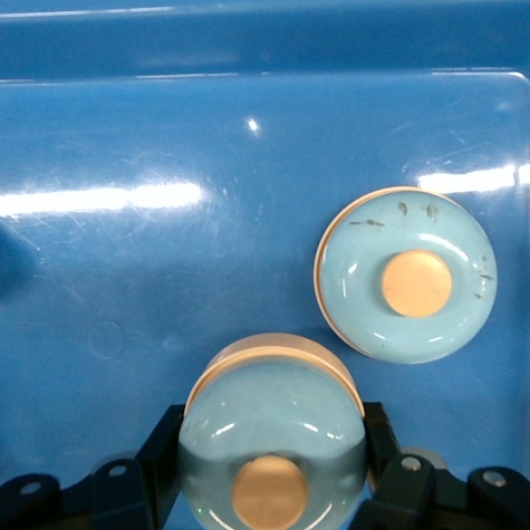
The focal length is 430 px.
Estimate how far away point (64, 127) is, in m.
0.178
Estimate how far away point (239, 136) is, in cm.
17.1
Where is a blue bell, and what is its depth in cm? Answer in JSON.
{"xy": [270, 424], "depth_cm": 11.5}
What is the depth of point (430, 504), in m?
0.101
